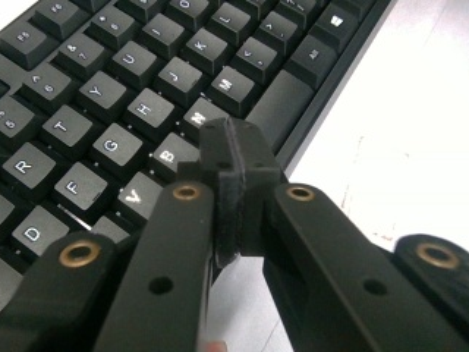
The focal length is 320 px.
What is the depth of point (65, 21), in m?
0.129
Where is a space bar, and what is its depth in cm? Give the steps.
Location: (282, 107)
Edges: (263, 97), (294, 120)
Apparent span = √((294 - 263)² + (120 - 97)²) = 39 px
True span ≈ 1.6 cm
Depth = focal length · true span / apparent span = 320 · 1.6 / 39 = 13.1 cm
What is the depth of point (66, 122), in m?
0.114
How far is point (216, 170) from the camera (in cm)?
8.2
